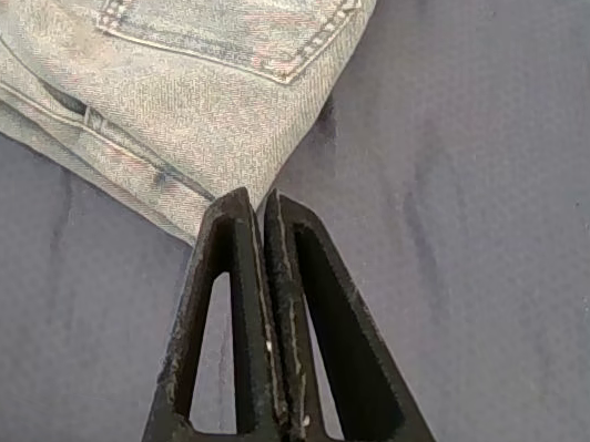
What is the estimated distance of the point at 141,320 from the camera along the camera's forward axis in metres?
0.373

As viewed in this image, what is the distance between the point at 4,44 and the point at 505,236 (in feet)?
0.959

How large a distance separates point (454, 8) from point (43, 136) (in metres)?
0.257

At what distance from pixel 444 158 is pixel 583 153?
7.7 cm

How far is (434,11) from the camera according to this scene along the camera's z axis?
447 millimetres

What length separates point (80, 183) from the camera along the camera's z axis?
401 millimetres

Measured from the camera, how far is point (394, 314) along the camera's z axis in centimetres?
37.5

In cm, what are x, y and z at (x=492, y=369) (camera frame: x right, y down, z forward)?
(9.6, 7.4, 36.9)

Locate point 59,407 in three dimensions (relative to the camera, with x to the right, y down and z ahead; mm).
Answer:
(-125, 99, 364)

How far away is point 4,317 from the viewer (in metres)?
0.372

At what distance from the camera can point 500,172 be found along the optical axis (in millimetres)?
410

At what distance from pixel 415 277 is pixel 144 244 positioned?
14.6cm

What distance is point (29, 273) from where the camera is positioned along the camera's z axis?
380mm

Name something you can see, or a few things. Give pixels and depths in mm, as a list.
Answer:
- garment [170,37]: 382 mm

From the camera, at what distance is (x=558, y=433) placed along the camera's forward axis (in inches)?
14.22
